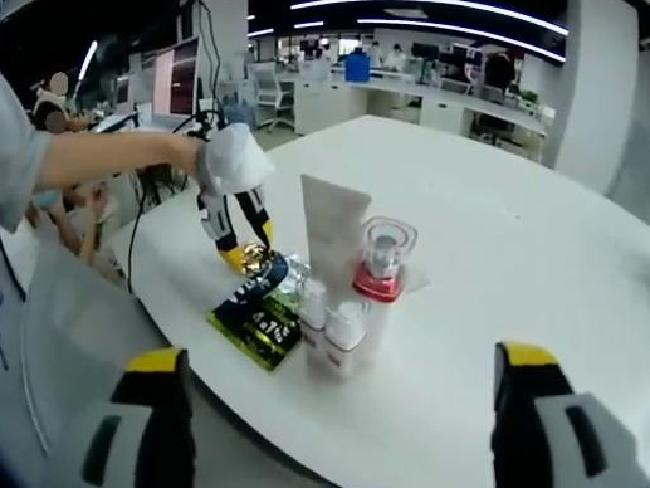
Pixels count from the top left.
Q1. I want to know how far the surface at (141,289) is from the camera. Reply in plain English.
A1. Looks like 33.7 cm.

Q2. The surface at (478,67): how much farther than the surface at (319,337)? Reply in plain English.
A2. Roughly 279.1 cm.

Q3. How much distance separates the camera from the surface at (309,234)? Reply in plain English.
A3. Maybe 22.0 cm.

Q4. Range to the surface at (379,454)? Reply in plain English.
A4. It's 18.4 cm away.

Q5. what depth is the surface at (420,399) at
Reply in plain English.
A5. It's 22.5 cm away.

Q6. Is the surface at (507,92) less than 130 cm away from where the picture was taken? Yes or no?
A6. no

